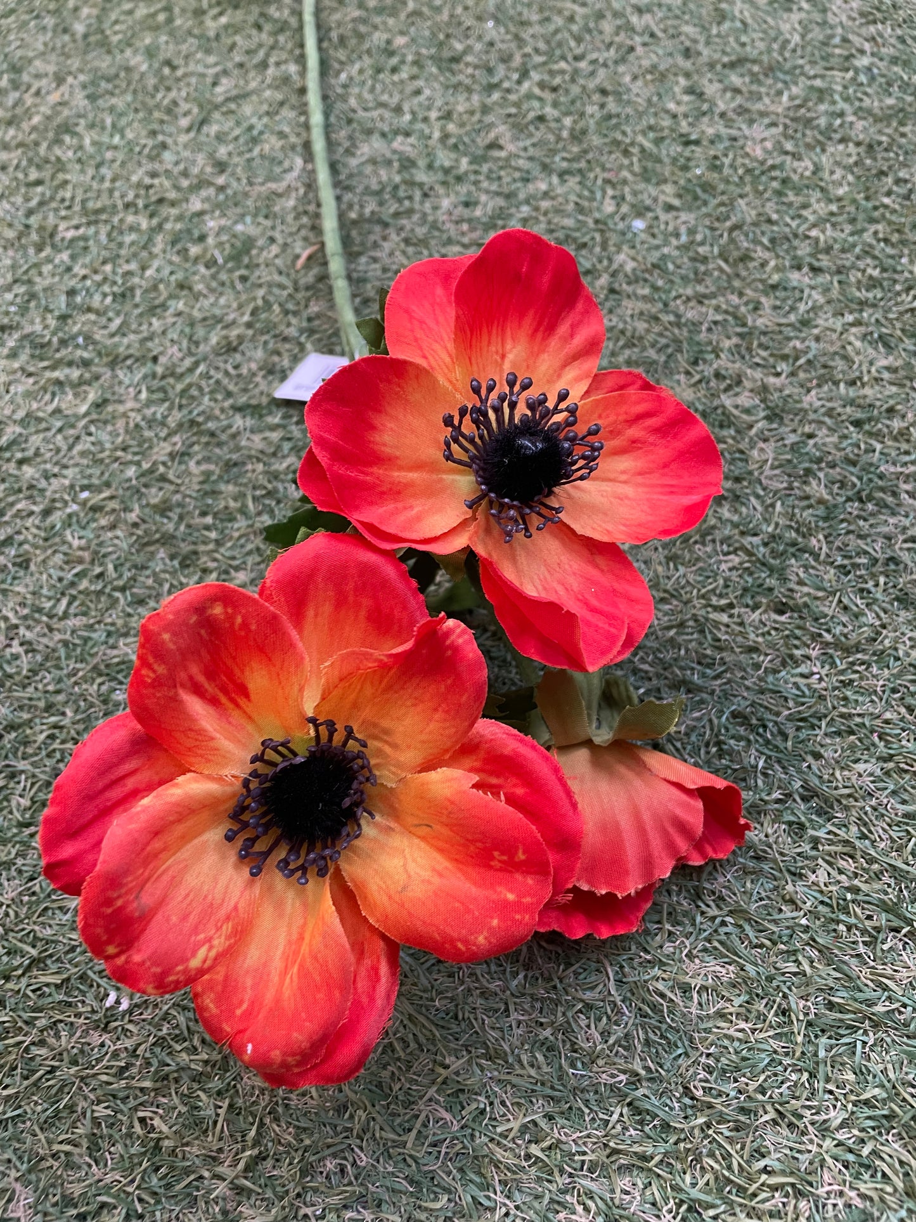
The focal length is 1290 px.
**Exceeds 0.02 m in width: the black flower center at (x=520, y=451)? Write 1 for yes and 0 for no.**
1

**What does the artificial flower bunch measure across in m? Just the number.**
0.153

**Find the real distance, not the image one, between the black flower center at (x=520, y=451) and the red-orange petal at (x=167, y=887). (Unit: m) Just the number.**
0.107

